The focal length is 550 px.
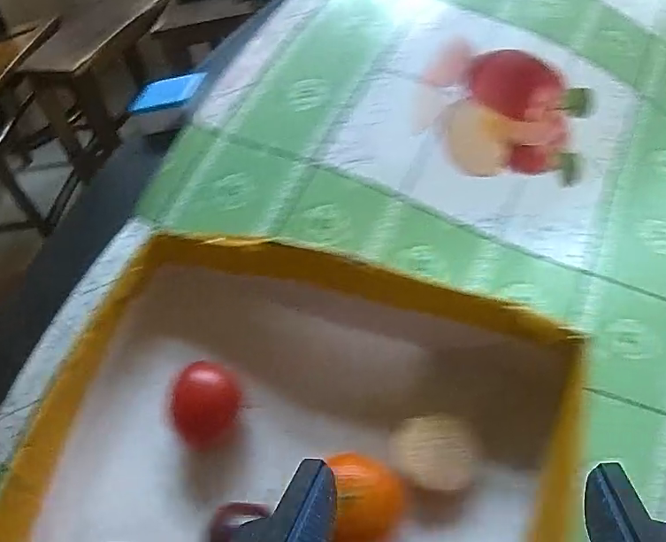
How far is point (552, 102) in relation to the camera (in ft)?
0.903

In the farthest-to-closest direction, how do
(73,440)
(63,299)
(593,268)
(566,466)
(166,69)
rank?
(166,69) → (63,299) → (593,268) → (73,440) → (566,466)

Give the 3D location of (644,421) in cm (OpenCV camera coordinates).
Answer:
(12.6, 6.1, 19.1)

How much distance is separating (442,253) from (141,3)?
1.235m

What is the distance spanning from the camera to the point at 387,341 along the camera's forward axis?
22.2 centimetres

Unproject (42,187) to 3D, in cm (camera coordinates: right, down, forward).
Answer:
(-94.1, -28.7, 155.6)

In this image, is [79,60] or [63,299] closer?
[63,299]

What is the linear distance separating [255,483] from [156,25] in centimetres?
111.6

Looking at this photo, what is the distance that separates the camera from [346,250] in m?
0.251

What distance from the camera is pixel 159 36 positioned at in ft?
3.448

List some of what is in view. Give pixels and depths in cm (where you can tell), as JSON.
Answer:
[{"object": "dark plum", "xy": [232, 526]}, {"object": "red tomato", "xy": [207, 402], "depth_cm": 19.1}, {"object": "yellow-edged tray", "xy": [559, 467], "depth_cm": 15.6}]

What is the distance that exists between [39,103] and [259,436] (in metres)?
1.300

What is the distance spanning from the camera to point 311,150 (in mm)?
272

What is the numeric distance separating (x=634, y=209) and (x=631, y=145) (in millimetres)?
45

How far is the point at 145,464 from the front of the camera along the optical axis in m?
0.205

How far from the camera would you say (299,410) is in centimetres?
21.1

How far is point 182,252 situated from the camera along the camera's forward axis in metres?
0.233

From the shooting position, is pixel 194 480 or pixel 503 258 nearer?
pixel 194 480
